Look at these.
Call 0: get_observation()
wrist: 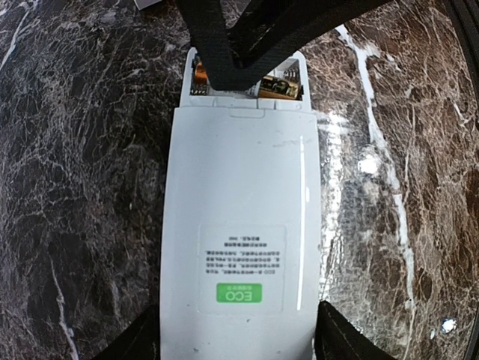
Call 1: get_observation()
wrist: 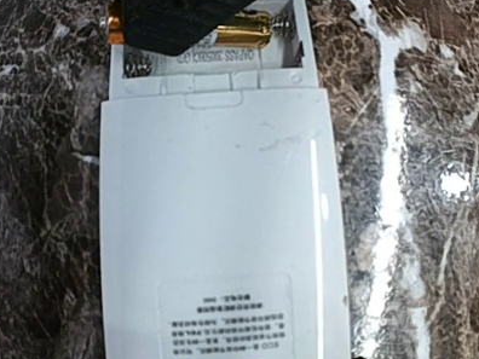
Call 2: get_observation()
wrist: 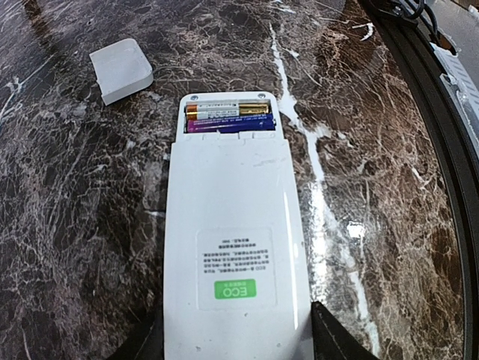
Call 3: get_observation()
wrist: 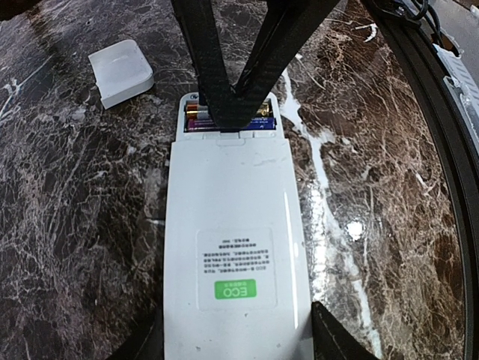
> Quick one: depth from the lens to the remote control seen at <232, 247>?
Looks like 0.093 m.
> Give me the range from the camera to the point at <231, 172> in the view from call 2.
The camera is 0.108 m from the point at <231, 172> in the view from call 2.
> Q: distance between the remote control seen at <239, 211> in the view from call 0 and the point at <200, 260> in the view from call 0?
0.021 m
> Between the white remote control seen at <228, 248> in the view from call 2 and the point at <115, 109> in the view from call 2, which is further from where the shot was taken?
The point at <115, 109> in the view from call 2 is more distant.
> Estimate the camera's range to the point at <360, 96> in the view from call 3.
0.157 m or so.
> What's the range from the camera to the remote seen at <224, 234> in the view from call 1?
That's 0.088 m.
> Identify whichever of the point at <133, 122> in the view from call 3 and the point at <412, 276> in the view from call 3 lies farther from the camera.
The point at <133, 122> in the view from call 3 is farther.
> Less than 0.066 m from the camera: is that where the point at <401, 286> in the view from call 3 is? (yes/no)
No
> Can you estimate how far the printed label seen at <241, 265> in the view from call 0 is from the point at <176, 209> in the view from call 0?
~0.029 m
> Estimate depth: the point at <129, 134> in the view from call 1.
Estimated at 0.092 m.
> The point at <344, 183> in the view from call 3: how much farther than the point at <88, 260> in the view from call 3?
Approximately 0.024 m.
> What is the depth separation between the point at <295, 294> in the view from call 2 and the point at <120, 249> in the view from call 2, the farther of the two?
0.022 m behind.
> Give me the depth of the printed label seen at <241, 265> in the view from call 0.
0.082 m or so.
